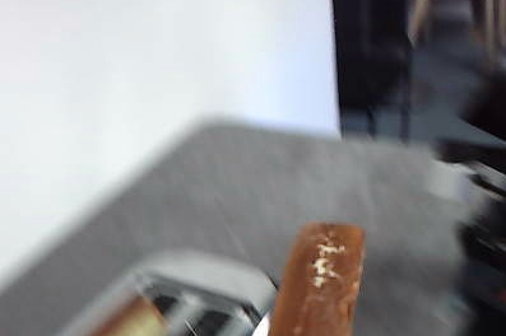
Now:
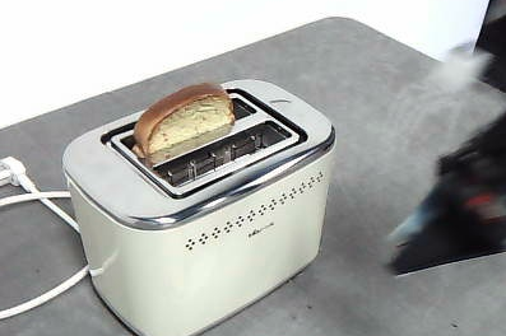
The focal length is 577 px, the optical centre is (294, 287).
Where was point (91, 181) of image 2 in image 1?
out of view
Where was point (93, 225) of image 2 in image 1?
out of view
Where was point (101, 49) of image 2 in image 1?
out of view
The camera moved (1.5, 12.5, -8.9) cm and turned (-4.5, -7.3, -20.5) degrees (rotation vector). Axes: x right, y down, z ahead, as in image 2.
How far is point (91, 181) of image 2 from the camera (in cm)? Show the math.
Match in image 1: out of view, so can't triangulate
Estimated depth ≈ 49.2 cm
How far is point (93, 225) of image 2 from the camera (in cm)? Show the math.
Match in image 1: out of view, so can't triangulate
Estimated depth ≈ 51.5 cm
